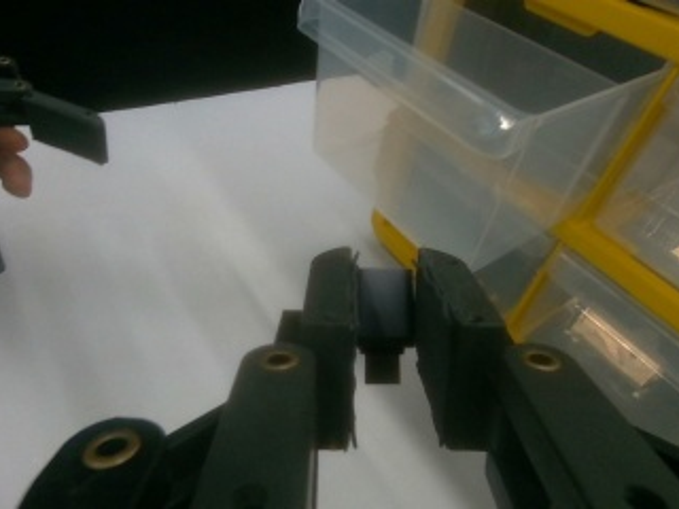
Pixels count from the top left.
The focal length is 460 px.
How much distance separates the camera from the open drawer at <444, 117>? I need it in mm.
152 mm
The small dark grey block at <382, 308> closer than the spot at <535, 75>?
Yes
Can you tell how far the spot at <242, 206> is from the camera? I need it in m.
0.392 m
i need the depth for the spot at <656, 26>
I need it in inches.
7.1 in
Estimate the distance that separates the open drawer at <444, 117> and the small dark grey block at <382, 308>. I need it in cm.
8.6 cm
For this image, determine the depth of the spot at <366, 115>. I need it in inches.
8.2 in
